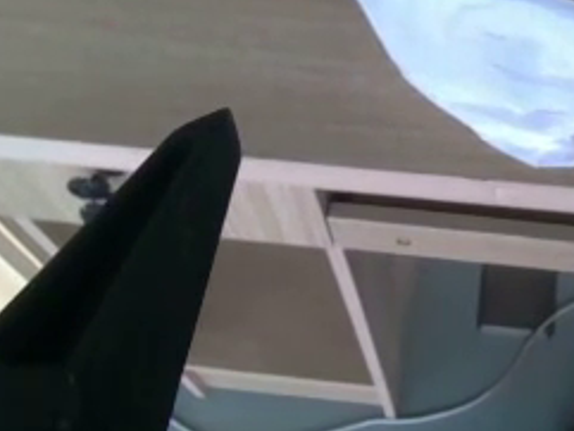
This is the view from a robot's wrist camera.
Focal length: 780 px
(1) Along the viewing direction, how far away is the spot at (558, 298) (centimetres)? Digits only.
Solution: 113.9
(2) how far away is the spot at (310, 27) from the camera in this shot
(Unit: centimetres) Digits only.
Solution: 55.3
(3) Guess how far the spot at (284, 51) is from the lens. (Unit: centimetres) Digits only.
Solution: 54.5
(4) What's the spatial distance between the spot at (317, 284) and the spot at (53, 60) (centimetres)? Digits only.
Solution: 60.8
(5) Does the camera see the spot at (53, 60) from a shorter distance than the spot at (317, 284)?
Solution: Yes.
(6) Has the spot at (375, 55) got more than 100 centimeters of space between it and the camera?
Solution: No.
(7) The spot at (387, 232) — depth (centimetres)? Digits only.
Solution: 59.0
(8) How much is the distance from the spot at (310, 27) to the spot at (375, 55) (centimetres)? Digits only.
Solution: 5.3
